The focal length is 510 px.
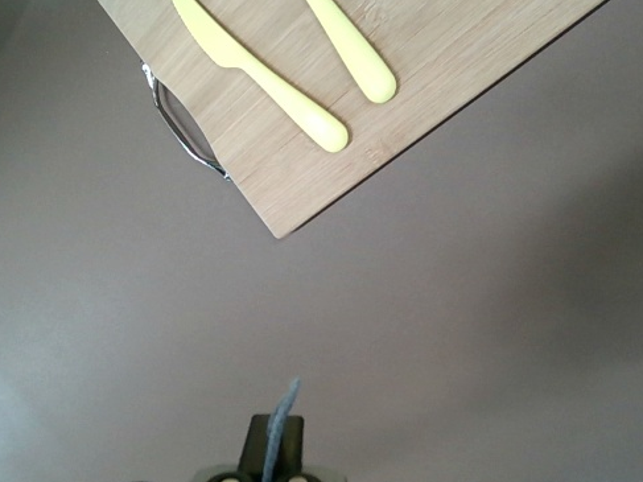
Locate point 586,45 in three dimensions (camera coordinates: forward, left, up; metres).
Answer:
(0.314, -0.160, 0.118)

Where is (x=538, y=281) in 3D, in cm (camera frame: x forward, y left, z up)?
(36.1, -15.3, -2.9)

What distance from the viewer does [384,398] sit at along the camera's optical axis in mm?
426

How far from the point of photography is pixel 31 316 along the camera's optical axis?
0.53m

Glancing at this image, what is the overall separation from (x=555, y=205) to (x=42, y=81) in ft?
1.39

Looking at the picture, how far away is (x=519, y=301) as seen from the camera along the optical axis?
1.211 feet

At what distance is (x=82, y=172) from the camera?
455 millimetres

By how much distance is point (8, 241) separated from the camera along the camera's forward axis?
20.02 inches

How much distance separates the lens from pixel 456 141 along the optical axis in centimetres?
35.2

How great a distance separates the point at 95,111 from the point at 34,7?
95 millimetres

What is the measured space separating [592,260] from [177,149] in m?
0.32

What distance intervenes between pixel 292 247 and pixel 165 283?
133mm

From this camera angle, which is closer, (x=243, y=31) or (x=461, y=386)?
(x=243, y=31)

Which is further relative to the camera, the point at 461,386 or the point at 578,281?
the point at 461,386

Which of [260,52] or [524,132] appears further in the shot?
[260,52]

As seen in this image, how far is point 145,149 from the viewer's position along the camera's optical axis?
428 millimetres

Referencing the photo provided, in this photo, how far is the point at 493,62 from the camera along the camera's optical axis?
32.3 cm
